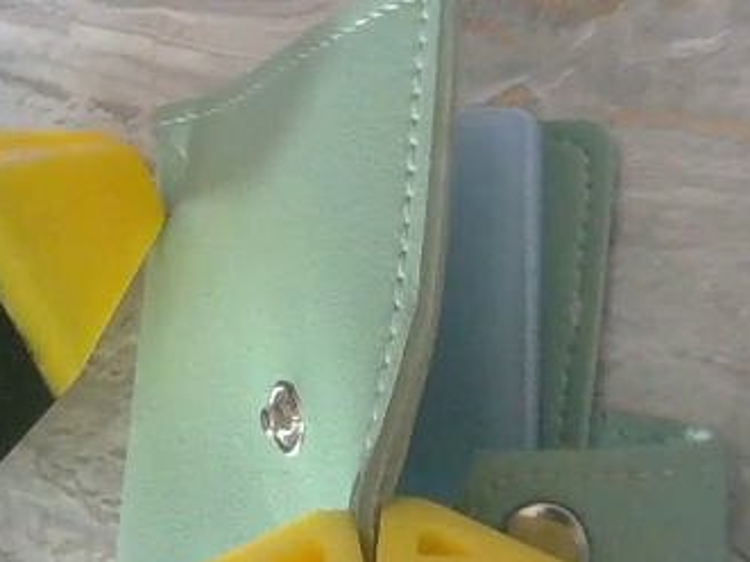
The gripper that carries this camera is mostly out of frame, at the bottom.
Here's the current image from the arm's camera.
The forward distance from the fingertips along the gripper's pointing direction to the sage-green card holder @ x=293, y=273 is 3.5 centimeters.
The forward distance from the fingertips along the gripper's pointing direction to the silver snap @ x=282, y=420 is 2.4 centimeters.
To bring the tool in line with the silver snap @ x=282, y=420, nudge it left.
